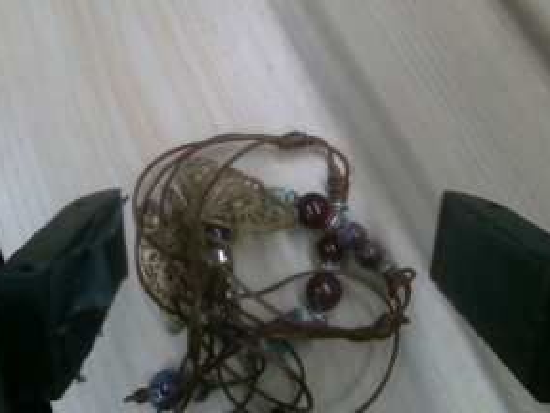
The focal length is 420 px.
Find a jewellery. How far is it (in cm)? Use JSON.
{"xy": [193, 222], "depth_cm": 11.8}
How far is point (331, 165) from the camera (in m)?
0.125
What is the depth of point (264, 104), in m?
0.131
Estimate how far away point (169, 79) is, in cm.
13.4
